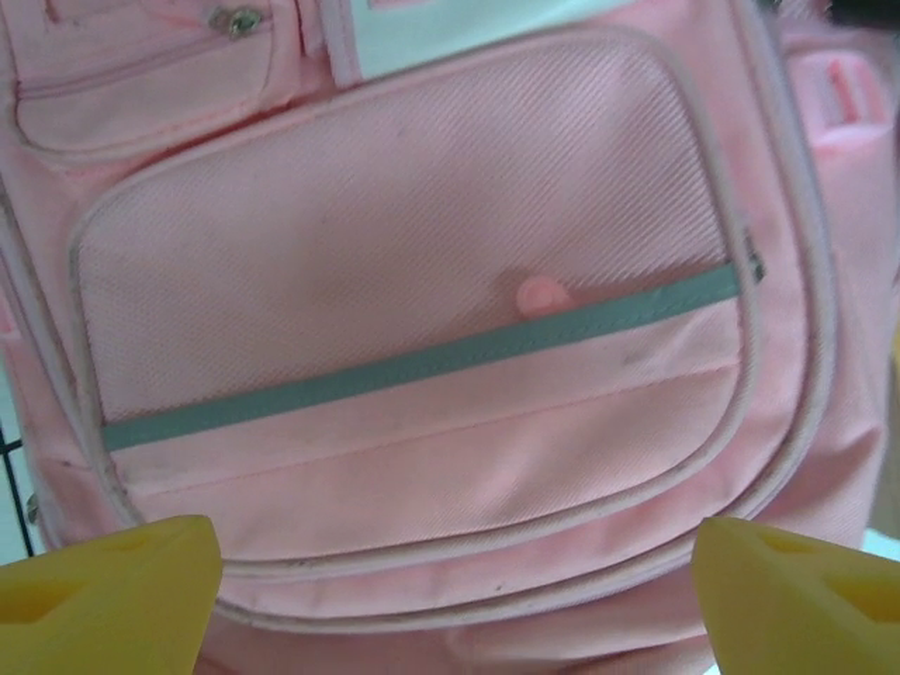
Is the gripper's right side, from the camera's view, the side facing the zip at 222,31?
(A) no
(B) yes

(A)

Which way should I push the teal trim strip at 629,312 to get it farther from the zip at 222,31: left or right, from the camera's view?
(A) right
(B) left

(A)

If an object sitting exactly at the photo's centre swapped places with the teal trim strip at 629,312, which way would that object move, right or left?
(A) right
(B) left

(A)

